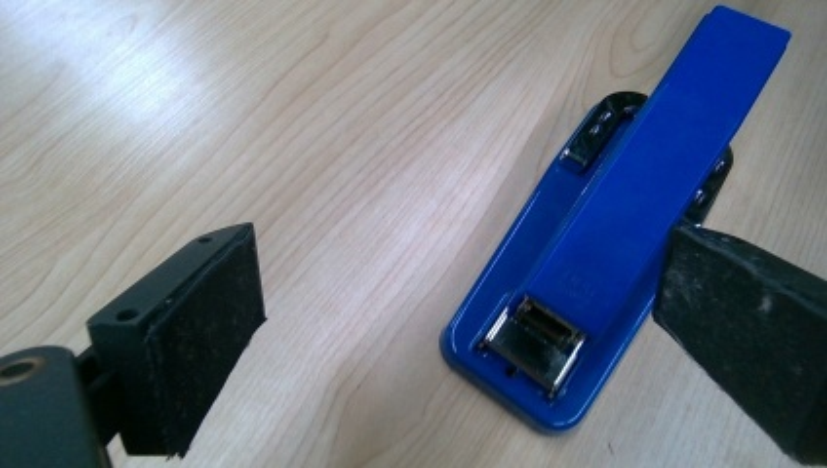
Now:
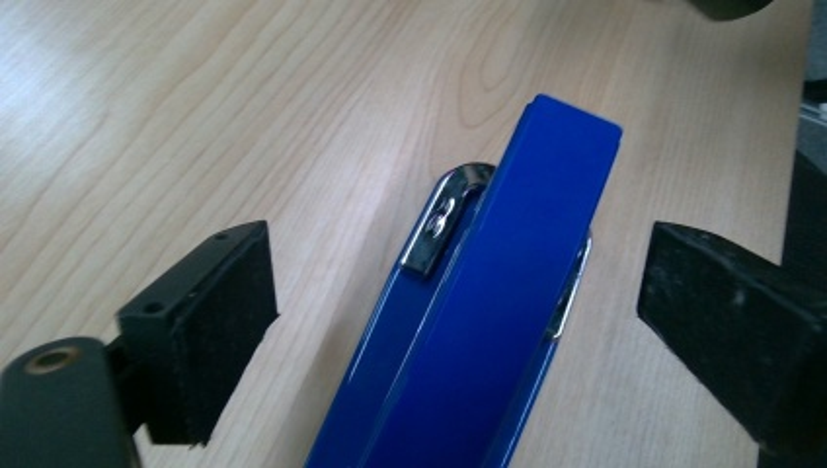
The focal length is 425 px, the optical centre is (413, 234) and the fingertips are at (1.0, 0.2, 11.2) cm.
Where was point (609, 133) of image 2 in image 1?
[778, 37]
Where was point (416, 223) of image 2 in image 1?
[575, 130]
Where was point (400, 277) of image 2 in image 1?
[560, 167]
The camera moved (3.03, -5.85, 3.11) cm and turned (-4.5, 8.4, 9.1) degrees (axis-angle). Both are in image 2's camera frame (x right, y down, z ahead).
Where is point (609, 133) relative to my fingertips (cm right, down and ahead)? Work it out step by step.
In image 1: (778, 37)
Lens distortion: small
Corrected for the turn = (778, 37) rotated by (4.5, -8.4, -9.1) degrees = (659, -31)
Shift in y = -31 - 133 = -164 px
Pixels from centre = -31 - 234 = -265 px
Depth = (focal length * move down - pixels from centre * move ahead) / shift = (425 * (-5.85) - (-265) * 3.11) / (-164) = (-2486.25 - (-824.15)) / (-164) = -1662.1 / (-164) = 10.1 cm
Right of the camera = (x - centre x) * depth / focal length = (609 - 413) * 10.1 / 425 = 4.7 cm
Down from the camera = (y - centre y) * depth / focal length = (133 - 234) * 10.1 / 425 = -2.4 cm
Offset = (right, down, depth) - fingertips = (4.7, -2.4, 10.1) - (1.0, 0.2, 11.2) = (3.7, -2.6, -1.1) cm
Between the fingers? no
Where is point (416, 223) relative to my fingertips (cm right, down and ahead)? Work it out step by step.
In image 1: (575, 130)
Lens distortion: small
Corrected for the turn = (575, 130) rotated by (4.5, -8.4, -9.1) degrees = (490, 80)
Shift in y = 80 - 223 = -143 px
Pixels from centre = 80 - 234 = -154 px
Depth = (focal length * move down - pixels from centre * move ahead) / shift = (425 * (-5.85) - (-154) * 3.11) / (-143) = (-2486.25 - (-478.94)) / (-143) = -2007.31 / (-143) = 14.0 cm
Right of the camera = (x - centre x) * depth / focal length = (416 - 413) * 14.0 / 425 = 0.1 cm
Down from the camera = (y - centre y) * depth / focal length = (223 - 234) * 14.0 / 425 = -0.4 cm
Offset = (right, down, depth) - fingertips = (0.1, -0.4, 14.0) - (1.0, 0.2, 11.2) = (-0.9, -0.6, 2.8) cm
Between the fingers? no
